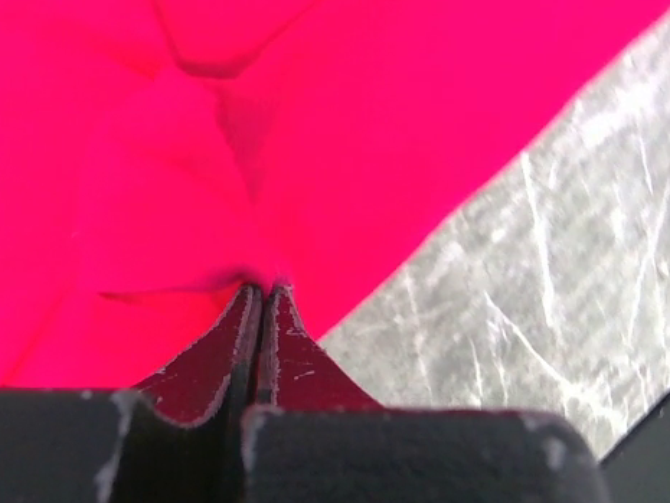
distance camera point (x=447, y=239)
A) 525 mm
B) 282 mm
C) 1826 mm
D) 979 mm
B)

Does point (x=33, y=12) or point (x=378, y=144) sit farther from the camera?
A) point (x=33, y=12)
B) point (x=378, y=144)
B)

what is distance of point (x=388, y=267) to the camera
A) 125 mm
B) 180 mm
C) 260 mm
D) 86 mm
C)

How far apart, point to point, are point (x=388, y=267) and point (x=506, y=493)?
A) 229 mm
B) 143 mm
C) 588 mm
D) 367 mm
A)

